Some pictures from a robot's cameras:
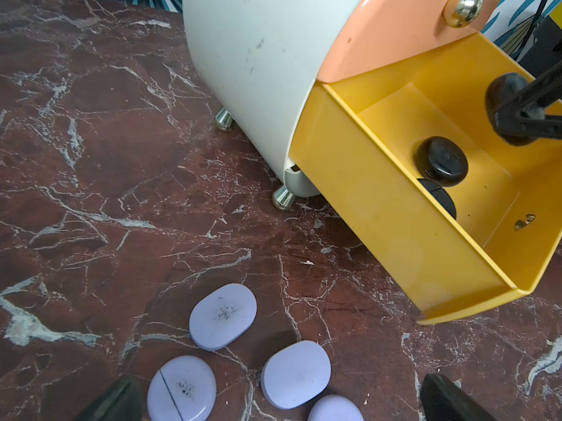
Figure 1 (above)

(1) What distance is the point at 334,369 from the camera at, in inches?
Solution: 10.6
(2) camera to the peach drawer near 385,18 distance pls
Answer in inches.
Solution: 6.8
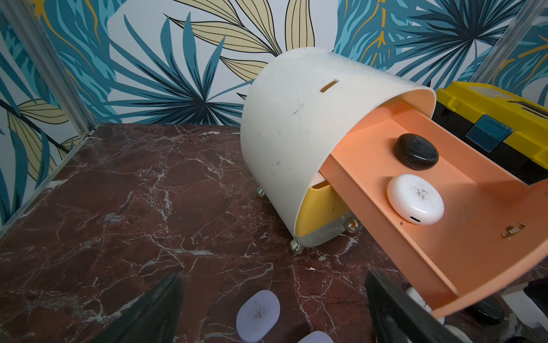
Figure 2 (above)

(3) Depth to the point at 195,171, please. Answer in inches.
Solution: 16.9
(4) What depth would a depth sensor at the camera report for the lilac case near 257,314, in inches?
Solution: 9.4
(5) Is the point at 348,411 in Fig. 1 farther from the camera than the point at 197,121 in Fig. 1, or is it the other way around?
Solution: point at 197,121 in Fig. 1
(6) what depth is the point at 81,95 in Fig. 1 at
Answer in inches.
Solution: 14.0
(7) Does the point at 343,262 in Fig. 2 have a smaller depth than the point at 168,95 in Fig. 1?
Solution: Yes.
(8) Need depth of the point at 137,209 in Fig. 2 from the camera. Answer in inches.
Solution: 13.7
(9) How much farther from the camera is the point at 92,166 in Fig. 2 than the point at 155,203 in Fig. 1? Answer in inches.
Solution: 3.8
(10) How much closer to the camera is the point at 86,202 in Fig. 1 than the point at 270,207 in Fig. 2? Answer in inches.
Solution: 3.7
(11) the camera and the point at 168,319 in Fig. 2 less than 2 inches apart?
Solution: No.
